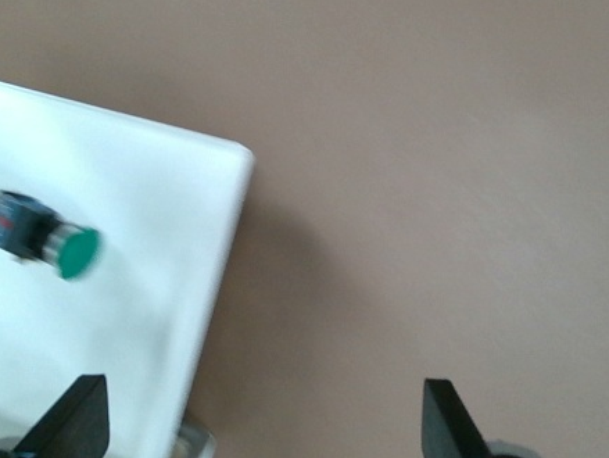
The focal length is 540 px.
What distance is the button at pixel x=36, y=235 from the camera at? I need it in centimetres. 35.6cm
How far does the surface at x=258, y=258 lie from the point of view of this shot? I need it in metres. 0.436m
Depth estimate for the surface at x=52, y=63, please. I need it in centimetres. 45.0cm
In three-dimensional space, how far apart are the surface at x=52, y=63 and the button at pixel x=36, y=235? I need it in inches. 7.0in
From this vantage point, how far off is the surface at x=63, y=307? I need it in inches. 15.2in
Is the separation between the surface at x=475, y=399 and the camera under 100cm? Yes
